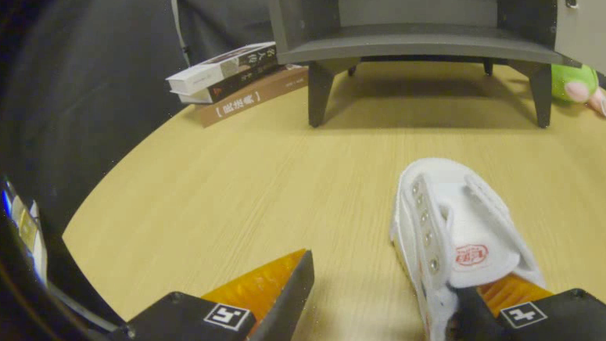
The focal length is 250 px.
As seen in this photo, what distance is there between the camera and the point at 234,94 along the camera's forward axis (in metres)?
0.488

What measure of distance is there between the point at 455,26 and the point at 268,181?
0.465m

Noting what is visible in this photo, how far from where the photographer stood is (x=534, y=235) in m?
0.135

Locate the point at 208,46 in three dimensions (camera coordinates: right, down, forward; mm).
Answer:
(-404, -520, 811)

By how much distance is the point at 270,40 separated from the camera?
0.730m

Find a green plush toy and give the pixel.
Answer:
(579,85)

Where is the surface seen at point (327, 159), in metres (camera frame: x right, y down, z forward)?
(0.029, -0.015, 0.301)

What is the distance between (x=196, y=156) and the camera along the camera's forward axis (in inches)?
15.33

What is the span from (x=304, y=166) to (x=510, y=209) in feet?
0.751

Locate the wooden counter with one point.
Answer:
(215, 198)

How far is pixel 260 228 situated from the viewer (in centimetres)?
22.9

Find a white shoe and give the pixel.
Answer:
(457, 237)

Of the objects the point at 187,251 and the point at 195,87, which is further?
the point at 195,87

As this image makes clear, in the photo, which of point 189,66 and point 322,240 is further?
point 189,66

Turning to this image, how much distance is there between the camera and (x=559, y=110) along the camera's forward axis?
0.892 feet

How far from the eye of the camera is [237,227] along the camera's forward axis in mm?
236

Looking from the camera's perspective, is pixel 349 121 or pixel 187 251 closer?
pixel 187 251

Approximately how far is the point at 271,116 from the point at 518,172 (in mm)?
401

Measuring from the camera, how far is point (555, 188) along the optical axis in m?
0.160

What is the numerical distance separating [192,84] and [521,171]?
1.768ft
